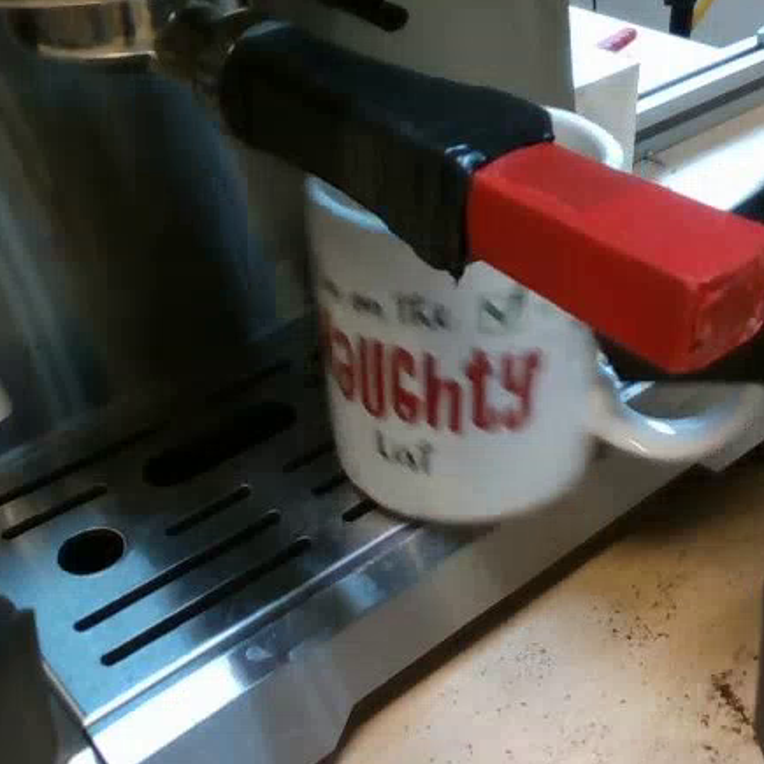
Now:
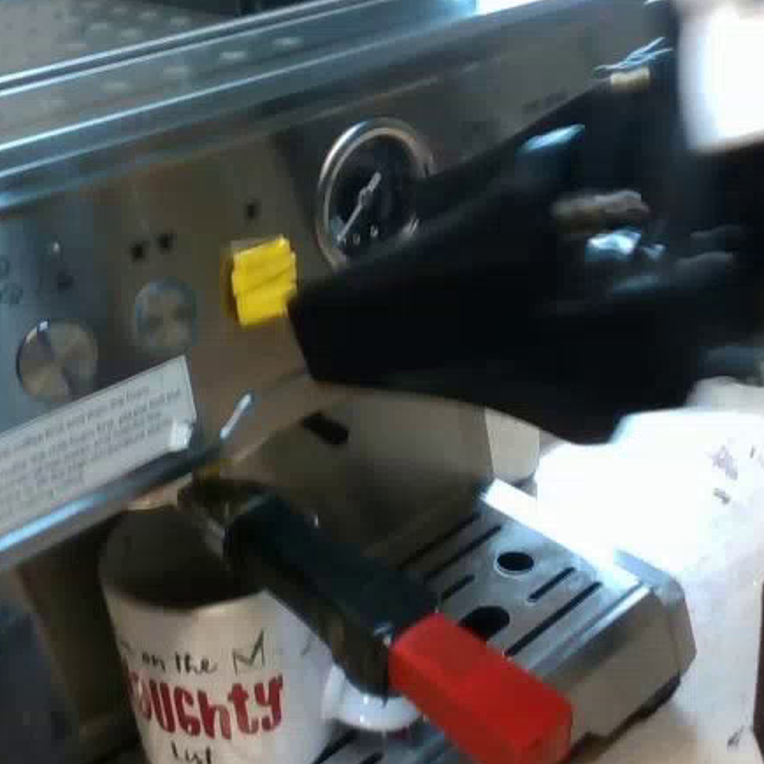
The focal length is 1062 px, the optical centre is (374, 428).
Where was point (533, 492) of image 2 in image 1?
hidden
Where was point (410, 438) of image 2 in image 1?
hidden
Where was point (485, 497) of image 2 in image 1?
hidden
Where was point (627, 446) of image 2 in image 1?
[732, 184]
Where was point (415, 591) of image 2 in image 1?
[512, 111]
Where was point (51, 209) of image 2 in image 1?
out of view
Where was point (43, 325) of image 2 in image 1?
out of view
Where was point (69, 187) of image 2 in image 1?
out of view
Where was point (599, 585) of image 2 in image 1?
hidden
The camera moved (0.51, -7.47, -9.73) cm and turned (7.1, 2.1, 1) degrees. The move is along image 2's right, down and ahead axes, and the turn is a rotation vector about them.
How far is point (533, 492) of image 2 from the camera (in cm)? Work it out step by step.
Match in image 1: hidden, so can't triangulate
Depth ≈ 66.0 cm
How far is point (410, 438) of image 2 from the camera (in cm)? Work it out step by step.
Match in image 1: hidden, so can't triangulate
Depth ≈ 51.5 cm
